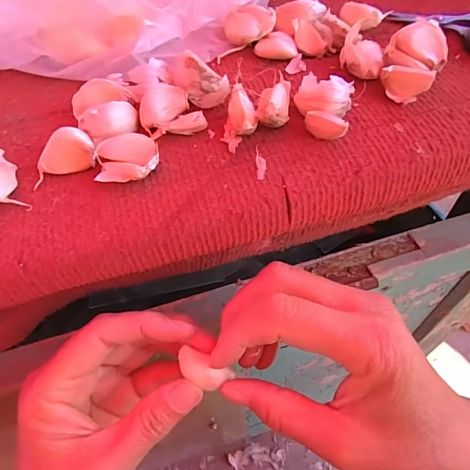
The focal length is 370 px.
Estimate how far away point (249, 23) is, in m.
0.245
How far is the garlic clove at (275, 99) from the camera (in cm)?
21.1
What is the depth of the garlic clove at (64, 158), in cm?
20.1
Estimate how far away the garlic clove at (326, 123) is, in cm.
20.3
